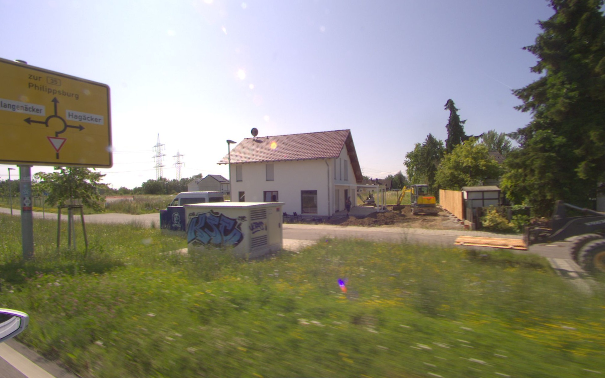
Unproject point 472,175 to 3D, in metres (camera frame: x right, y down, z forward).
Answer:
(14.35, -1.53, 26.20)

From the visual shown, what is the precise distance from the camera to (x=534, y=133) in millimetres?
16965

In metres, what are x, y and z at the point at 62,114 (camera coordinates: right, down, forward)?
(-6.51, -2.08, 8.38)

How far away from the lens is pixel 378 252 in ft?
33.3

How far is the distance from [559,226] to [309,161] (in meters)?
20.9

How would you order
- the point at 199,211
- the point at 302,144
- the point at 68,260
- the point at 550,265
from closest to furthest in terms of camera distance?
the point at 68,260 < the point at 550,265 < the point at 199,211 < the point at 302,144

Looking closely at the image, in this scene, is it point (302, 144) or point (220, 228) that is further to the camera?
point (302, 144)

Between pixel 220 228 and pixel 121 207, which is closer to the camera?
pixel 220 228

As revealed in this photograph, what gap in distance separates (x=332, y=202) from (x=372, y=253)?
17.9 meters

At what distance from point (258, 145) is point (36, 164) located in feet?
81.8

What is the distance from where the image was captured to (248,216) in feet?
35.5

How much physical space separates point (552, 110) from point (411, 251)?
11.2m

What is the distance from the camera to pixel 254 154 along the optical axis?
100 ft

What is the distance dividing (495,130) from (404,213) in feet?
190

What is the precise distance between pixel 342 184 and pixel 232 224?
1784cm

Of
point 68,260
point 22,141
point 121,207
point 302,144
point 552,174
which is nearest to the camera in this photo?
point 68,260

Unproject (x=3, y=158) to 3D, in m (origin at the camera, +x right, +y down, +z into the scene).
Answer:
(-7.14, -0.84, 7.40)

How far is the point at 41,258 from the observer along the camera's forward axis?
6.12m

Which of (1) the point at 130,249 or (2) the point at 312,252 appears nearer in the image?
(2) the point at 312,252

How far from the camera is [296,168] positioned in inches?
1126

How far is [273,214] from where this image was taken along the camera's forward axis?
39.8 ft

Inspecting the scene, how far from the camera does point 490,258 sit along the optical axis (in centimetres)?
938

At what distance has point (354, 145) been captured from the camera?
33.2 meters
